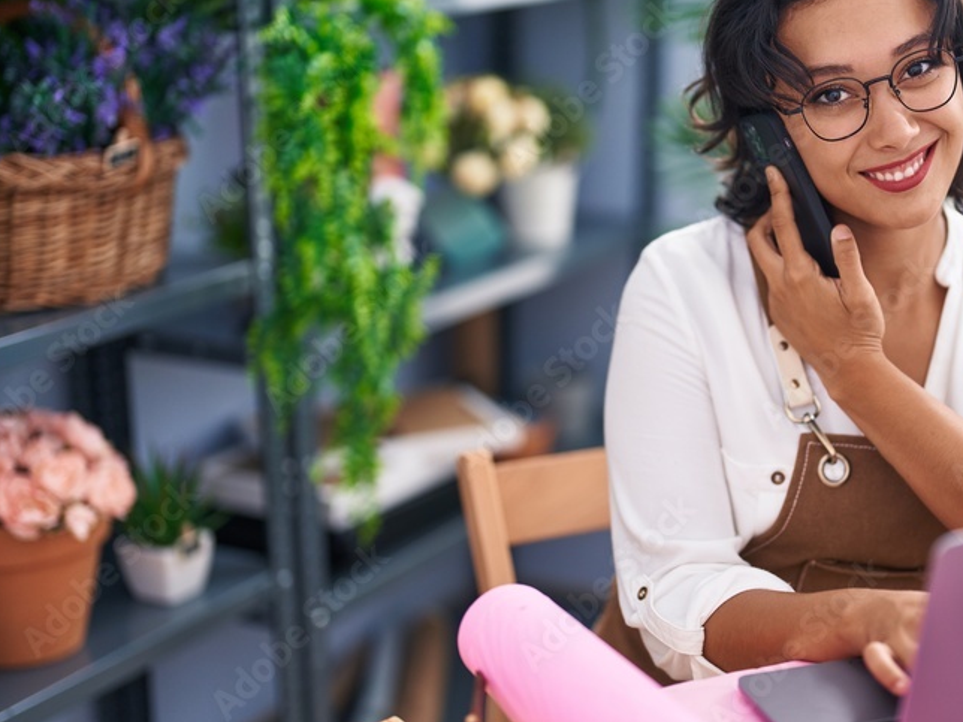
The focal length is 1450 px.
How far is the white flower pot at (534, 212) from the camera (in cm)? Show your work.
Opposite edges: (544, 163), (544, 251)
True size ≈ 16.8 cm
Apparent size = 251 − 163 = 88 px
Depth = focal length × true size / apparent size = 1450 × 16.8 / 88 = 276.8 cm
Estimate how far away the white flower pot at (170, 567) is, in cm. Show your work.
Opposite edges: (114, 550), (214, 550)
True size ≈ 13.7 cm
Apparent size = 214 − 114 = 100 px
Depth = focal length × true size / apparent size = 1450 × 13.7 / 100 = 198.7 cm
